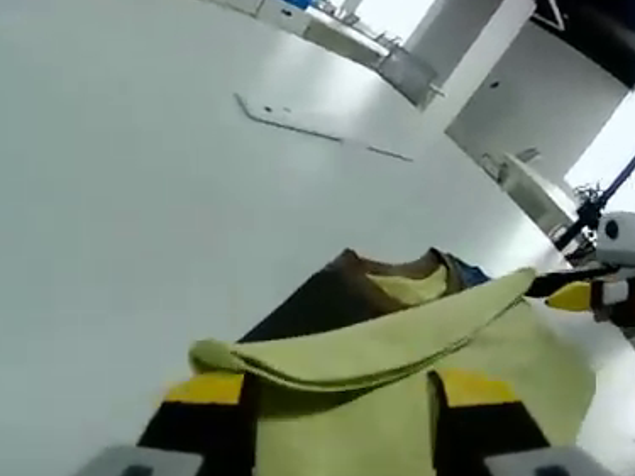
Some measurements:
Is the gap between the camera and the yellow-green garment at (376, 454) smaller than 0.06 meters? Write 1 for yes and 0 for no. 0
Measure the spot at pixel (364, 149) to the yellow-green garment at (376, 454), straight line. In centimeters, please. 38.4 centimeters
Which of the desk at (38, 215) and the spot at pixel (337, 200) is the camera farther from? the spot at pixel (337, 200)
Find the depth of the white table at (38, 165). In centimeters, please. 15.7 centimeters
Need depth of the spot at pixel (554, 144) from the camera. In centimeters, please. 398.4 centimeters
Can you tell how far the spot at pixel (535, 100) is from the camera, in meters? 4.088 meters
